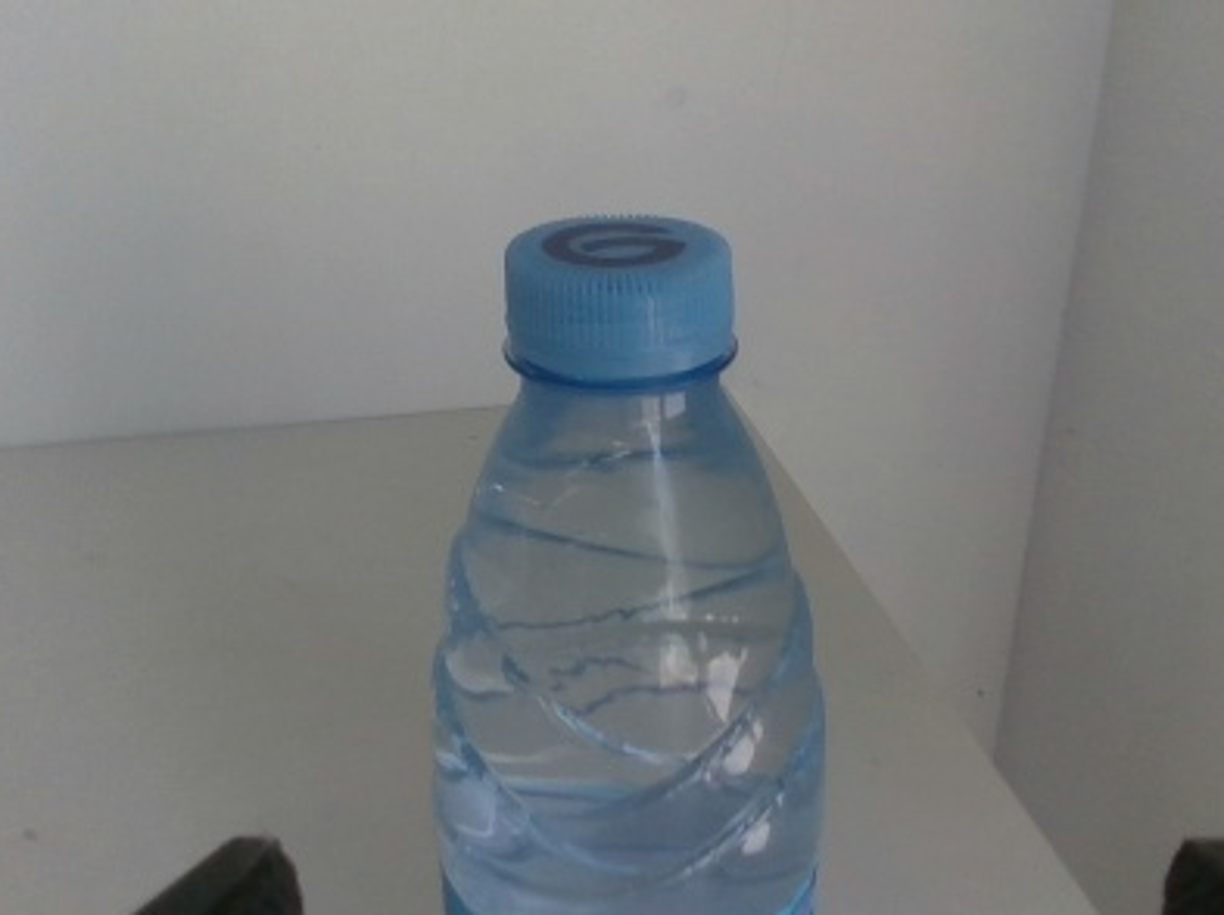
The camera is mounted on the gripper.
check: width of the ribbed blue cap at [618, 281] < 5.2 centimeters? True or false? True.
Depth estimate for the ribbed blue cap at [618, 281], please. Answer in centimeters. Maybe 17.6 centimeters.
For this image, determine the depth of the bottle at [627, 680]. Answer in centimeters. Estimated at 19.8 centimeters.
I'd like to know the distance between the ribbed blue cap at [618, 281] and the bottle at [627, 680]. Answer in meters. approx 0.056 meters
